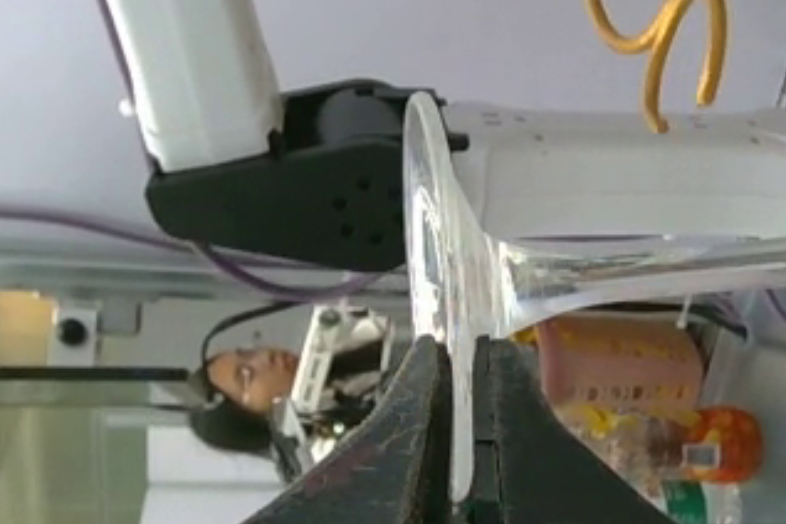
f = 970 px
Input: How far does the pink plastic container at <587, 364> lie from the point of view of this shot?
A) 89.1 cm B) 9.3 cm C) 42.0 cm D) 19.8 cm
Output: A
